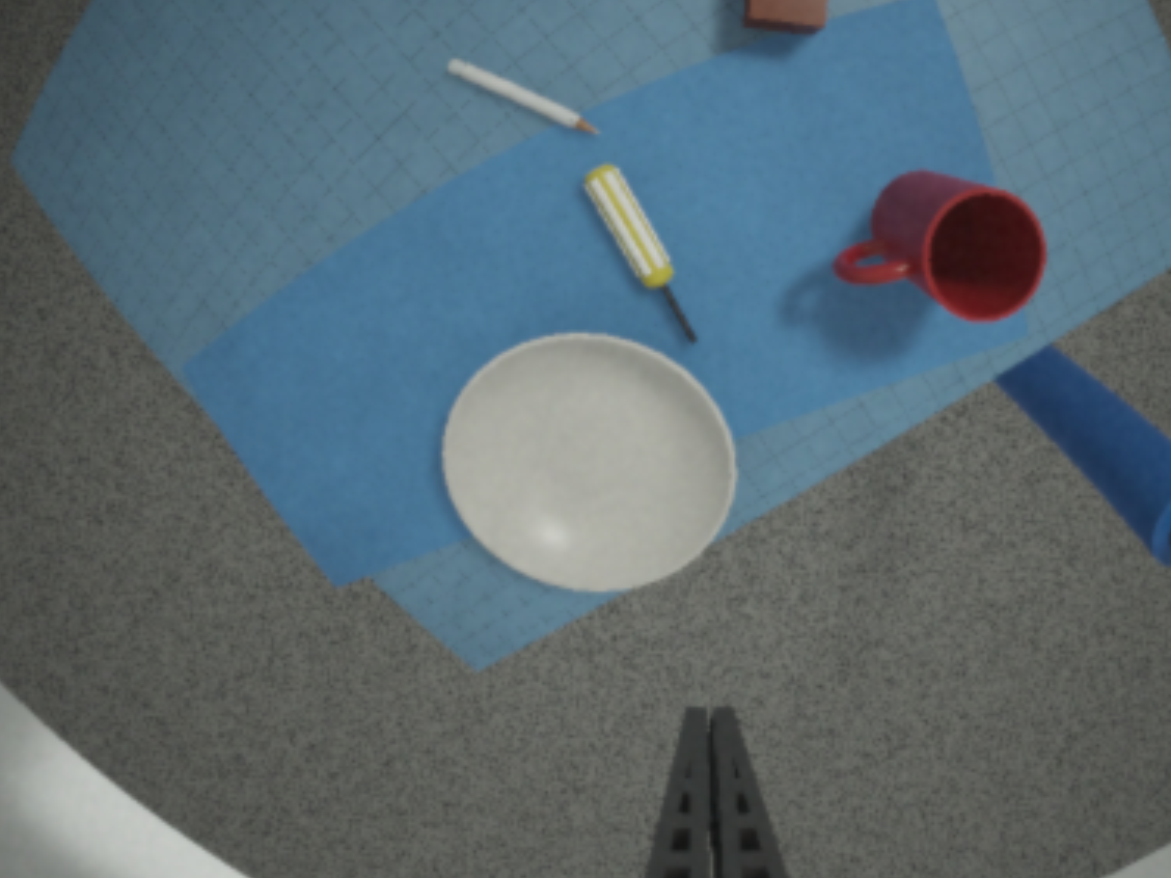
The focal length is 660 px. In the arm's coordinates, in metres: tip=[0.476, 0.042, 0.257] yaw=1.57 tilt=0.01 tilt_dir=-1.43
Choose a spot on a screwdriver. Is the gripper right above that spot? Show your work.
Screwdriver: pixel (633, 235)
Going straight down, the gripper lands at: (691, 321)
Offset right in the image ≈ -0.034 m
Offset up in the image ≈ 0.057 m
Image right, in the arm's axes = (cos(yaw), sin(yaw)) = (cos(1.57), sin(1.57)) = (0.001, 1.000)
Image up, in the arm's axes = (-sin(yaw), cos(yaw)) = (-1.000, 0.001)
Move = offset right × image right + offset up × image up = -0.034 × (0.001, 1.000) + 0.057 × (-1.000, 0.001) = (-0.057, -0.034) m
Target = tip + move = (0.476, 0.042) + (-0.057, -0.034) = (0.419, 0.008) m
Length of the move = √((-0.057)² + (-0.034)²) = 0.066 m
Lined up (within 0.02 m)? 0.066 ≥ 0.02, so no
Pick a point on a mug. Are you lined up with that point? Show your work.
Mug: pixel (963, 250)
Going straight down, the gripper lands at: (691, 321)
Offset right in the image ≈ 0.168 m
Offset up in the image ≈ 0.060 m
Image right, in the arm's axes = (cos(yaw), sin(yaw)) = (cos(1.57), sin(1.57)) = (0.001, 1.000)
Image up, in the arm's axes = (-sin(yaw), cos(yaw)) = (-1.000, 0.001)
Move = offset right × image right + offset up × image up = 0.168 × (0.001, 1.000) + 0.060 × (-1.000, 0.001) = (-0.060, 0.168) m
Target = tip + move = (0.476, 0.042) + (-0.060, 0.168) = (0.416, 0.210) m
Length of the move = √((-0.060)² + 0.168²) = 0.178 m
Lined up (within 0.02 m)? 0.178 ≥ 0.02, so no
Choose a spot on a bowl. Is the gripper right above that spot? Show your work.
Bowl: pixel (590, 462)
Going straight down, the gripper lands at: (691, 321)
Offset right in the image ≈ -0.066 m
Offset up in the image ≈ -0.099 m
Image right, in the arm's axes = (cos(yaw), sin(yaw)) = (cos(1.57), sin(1.57)) = (0.001, 1.000)
Image up, in the arm's axes = (-sin(yaw), cos(yaw)) = (-1.000, 0.001)
Move = offset right × image right + offset up × image up = -0.066 × (0.001, 1.000) + (-0.099) × (-1.000, 0.001) = (0.099, -0.066) m
Target = tip + move = (0.476, 0.042) + (0.099, -0.066) = (0.575, -0.024) m
Length of the move = √(0.099² + (-0.066)²) = 0.119 m
Lined up (within 0.02 m)? 0.119 ≥ 0.02, so no
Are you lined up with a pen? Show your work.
Pen: pixel (518, 94)
Going straight down, the gripper lands at: (691, 321)
Offset right in the image ≈ -0.100 m
Offset up in the image ≈ 0.141 m
Image right, in the arm's axes = (cos(yaw), sin(yaw)) = (cos(1.57), sin(1.57)) = (0.001, 1.000)
Image up, in the arm's axes = (-sin(yaw), cos(yaw)) = (-1.000, 0.001)
Move = offset right × image right + offset up × image up = -0.100 × (0.001, 1.000) + 0.141 × (-1.000, 0.001) = (-0.141, -0.100) m
Target = tip + move = (0.476, 0.042) + (-0.141, -0.100) = (0.335, -0.058) m
Length of the move = √((-0.141)² + (-0.100)²) = 0.173 m
Lined up (within 0.02 m)? 0.173 ≥ 0.02, so no
